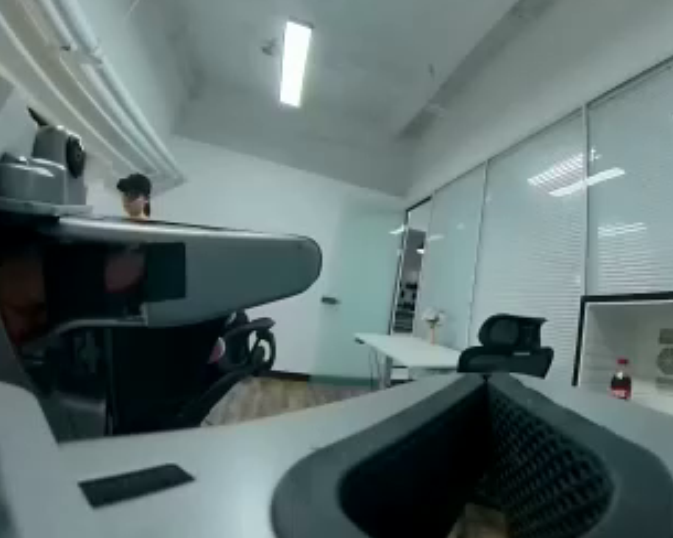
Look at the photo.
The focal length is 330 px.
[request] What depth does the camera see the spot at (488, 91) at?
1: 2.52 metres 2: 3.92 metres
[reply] 1
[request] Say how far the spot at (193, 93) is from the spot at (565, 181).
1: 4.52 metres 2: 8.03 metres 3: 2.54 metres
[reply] 1
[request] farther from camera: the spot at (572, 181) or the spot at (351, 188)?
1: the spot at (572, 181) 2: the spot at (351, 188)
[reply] 2
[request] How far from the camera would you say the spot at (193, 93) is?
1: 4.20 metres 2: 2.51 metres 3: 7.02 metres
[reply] 1
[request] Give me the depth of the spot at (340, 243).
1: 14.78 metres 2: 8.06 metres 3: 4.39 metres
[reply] 3
